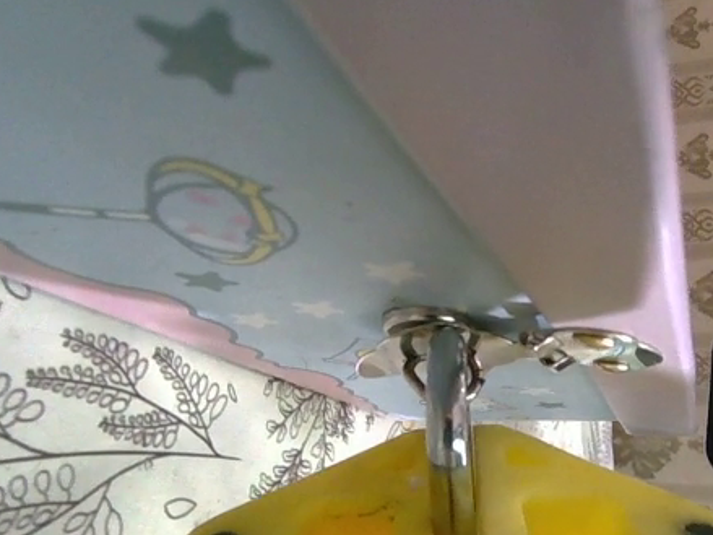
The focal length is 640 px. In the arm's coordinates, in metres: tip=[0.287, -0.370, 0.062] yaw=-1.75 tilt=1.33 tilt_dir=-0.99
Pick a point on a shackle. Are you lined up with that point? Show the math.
Shackle: at (444, 387)
Where the gripper would land, going straight down: (215, 454)
Error right in the picture ~ -0.016 m (as if seen from straight overhead; perspective puts the point's pixel right of the landing spot)
Error up in the picture ~ 0.009 m
Picture right, in the arm's axes = (cos(yaw), sin(yaw)) = (cos(-1.75), sin(-1.75)) = (-0.178, -0.984)
Picture up, in the arm's axes = (-sin(yaw), cos(yaw)) = (0.984, -0.178)
Move = error right * picture right + error up * picture up = -0.016 * (-0.178, -0.984) + 0.009 * (0.984, -0.178) = (0.012, 0.014) m
New position = tip + move = (0.287, -0.370) + (0.012, 0.014) = (0.299, -0.356) m
Distance to move = sqrt(0.012**2 + 0.014**2) = 0.018 m
Lined up (within 0.02 m)? 0.018 < 0.02, so yes
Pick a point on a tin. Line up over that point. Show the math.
Tin: at (411, 31)
Where the gripper would land, going straight down: (215, 454)
Error right in the picture ~ -0.057 m (as if seen from straight overhead; perspective puts the point's pixel right of the landing spot)
Error up in the picture ~ 0.033 m
Picture right, in the arm's axes = (cos(yaw), sin(yaw)) = (cos(-1.75), sin(-1.75)) = (-0.178, -0.984)
Picture up, in the arm's axes = (-sin(yaw), cos(yaw)) = (0.984, -0.178)
Move = error right * picture right + error up * picture up = -0.057 * (-0.178, -0.984) + 0.033 * (0.984, -0.178) = (0.043, 0.050) m
New position = tip + move = (0.287, -0.370) + (0.043, 0.050) = (0.330, -0.320) m
Distance to move = sqrt(0.043**2 + 0.050**2) = 0.066 m
Lined up already (within 0.02 m)? 0.066 >= 0.02, so no
